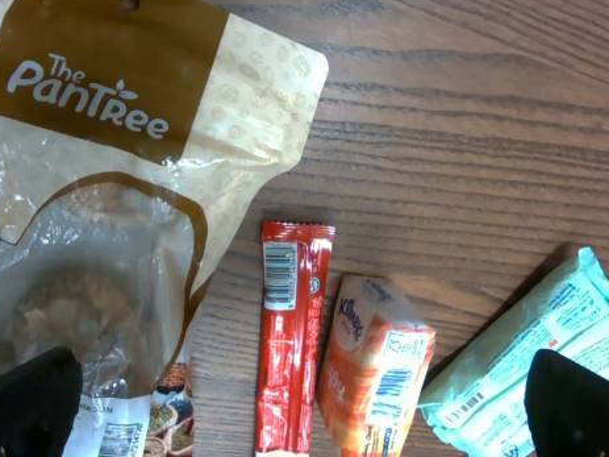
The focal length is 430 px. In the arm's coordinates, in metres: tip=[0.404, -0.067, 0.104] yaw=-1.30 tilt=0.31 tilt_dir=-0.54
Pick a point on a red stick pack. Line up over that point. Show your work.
Red stick pack: pixel (295, 241)
Going straight down, the gripper lands at: (242, 237)
Offset right in the picture: about 0.023 m
Offset up in the picture: about -0.001 m
Picture right, in the arm's axes = (cos(yaw), sin(yaw)) = (cos(-1.30), sin(-1.30)) = (0.267, -0.964)
Picture up, in the arm's axes = (-sin(yaw), cos(yaw)) = (0.964, 0.267)
Move = offset right * picture right + offset up * picture up = 0.023 * (0.267, -0.964) + (-0.001) * (0.964, 0.267) = (0.005, -0.022) m
Goal = tip + move = (0.404, -0.067) + (0.005, -0.022) = (0.409, -0.089) m
Distance to move = sqrt(0.005^2 + (-0.022)^2) = 0.023 m
Already lined up (within 0.02 m)? 0.023 >= 0.02, so no
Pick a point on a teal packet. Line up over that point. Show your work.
Teal packet: pixel (570, 318)
Going straight down, the gripper lands at: (242, 237)
Offset right in the picture: about 0.169 m
Offset up in the picture: about -0.047 m
Picture right, in the arm's axes = (cos(yaw), sin(yaw)) = (cos(-1.30), sin(-1.30)) = (0.267, -0.964)
Picture up, in the arm's axes = (-sin(yaw), cos(yaw)) = (0.964, 0.267)
Move = offset right * picture right + offset up * picture up = 0.169 * (0.267, -0.964) + (-0.047) * (0.964, 0.267) = (0.000, -0.175) m
Goal = tip + move = (0.404, -0.067) + (0.000, -0.175) = (0.404, -0.242) m
Distance to move = sqrt(0.000^2 + (-0.175)^2) = 0.175 m
Already lined up (within 0.02 m)? 0.175 >= 0.02, so no
